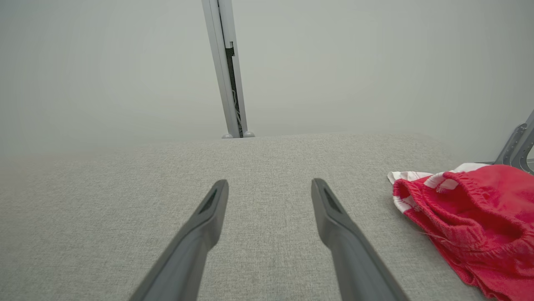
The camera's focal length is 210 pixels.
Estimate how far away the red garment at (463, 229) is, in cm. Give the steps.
True span ≈ 9.5 cm
Endpoints: (463, 172), (463, 281)
Span in pixels = 281 − 172 = 109 px
Depth = focal length × true span / span in pixels = 210 × 9.5 / 109 = 18.3 cm
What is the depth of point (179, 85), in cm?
59.5
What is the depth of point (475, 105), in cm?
61.4
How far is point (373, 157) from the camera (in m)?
0.308
